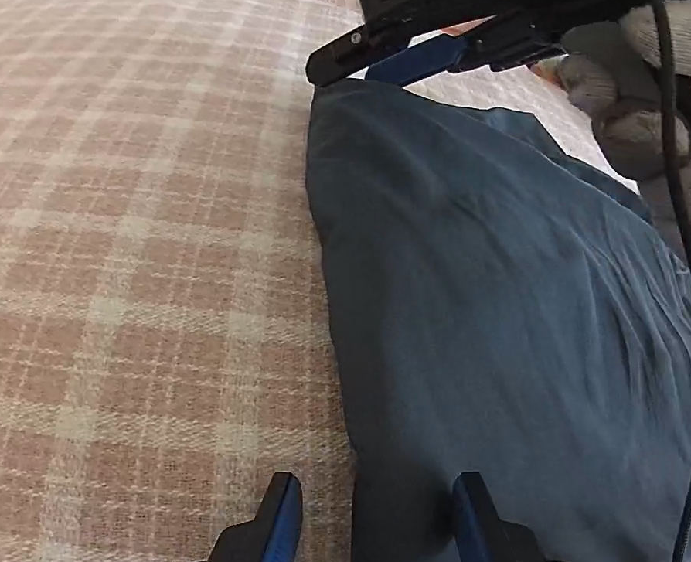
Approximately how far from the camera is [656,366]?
0.605 feet

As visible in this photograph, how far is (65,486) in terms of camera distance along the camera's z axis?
0.099 metres

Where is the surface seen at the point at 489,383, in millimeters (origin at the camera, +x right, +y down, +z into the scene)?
(46, 32, 146)

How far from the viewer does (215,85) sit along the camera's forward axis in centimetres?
24.8

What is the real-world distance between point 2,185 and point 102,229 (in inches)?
2.35

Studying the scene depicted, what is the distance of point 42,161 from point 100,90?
68 mm

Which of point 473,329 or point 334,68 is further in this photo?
point 334,68

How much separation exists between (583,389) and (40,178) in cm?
23.2

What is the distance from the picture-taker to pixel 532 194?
0.224m

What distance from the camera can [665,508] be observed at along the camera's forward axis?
136mm

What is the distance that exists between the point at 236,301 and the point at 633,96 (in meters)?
0.146

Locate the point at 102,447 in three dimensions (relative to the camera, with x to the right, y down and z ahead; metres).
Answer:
(-0.066, 0.041, 0.109)

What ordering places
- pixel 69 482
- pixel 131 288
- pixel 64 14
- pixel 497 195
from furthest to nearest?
pixel 64 14, pixel 497 195, pixel 131 288, pixel 69 482

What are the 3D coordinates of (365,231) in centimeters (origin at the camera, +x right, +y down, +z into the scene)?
(0.7, -1.8, 17.1)

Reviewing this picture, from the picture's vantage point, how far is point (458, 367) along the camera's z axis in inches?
5.71

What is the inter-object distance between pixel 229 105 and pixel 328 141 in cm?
6.9

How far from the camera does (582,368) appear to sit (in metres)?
0.166

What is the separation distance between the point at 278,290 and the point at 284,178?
65mm

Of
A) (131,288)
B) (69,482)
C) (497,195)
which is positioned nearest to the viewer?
(69,482)

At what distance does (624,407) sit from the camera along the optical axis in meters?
0.164

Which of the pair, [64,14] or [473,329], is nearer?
[473,329]

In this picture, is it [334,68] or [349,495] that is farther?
[334,68]

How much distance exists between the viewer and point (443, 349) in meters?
0.147
